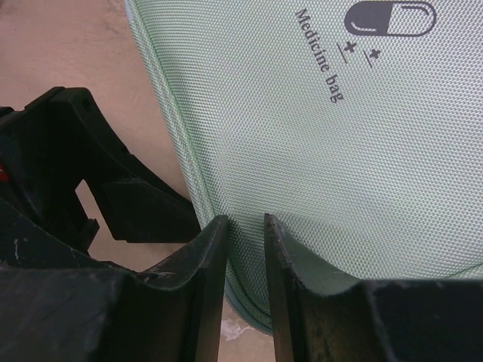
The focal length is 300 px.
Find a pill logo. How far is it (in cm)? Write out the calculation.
Pixel: (410, 19)
Edges: (345, 18), (435, 18)
Size in pixels = 435 - 345 = 90 px
Physical size ~ 4.0 cm
Distance = focal length * physical size / size in pixels = 300 * 4.0 / 90 = 13.3 cm
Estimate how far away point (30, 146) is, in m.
0.134
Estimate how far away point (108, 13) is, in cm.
28.9
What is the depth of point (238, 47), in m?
0.157
